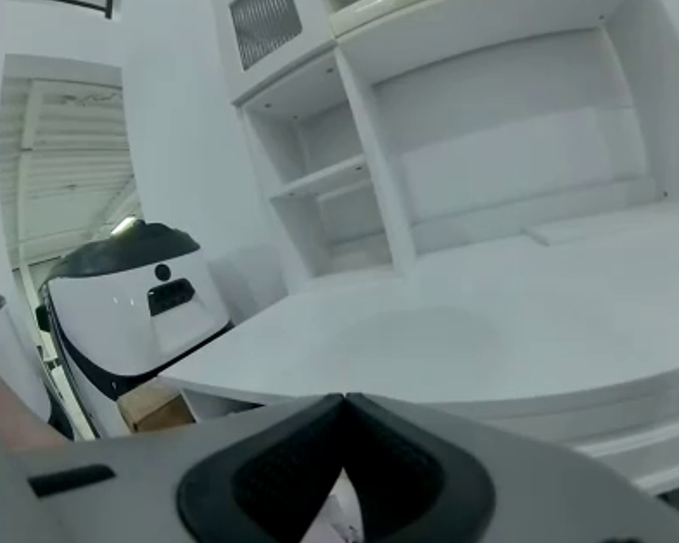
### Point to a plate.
I can't tell, because I don't see any plate.

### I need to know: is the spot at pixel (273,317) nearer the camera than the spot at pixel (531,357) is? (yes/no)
no

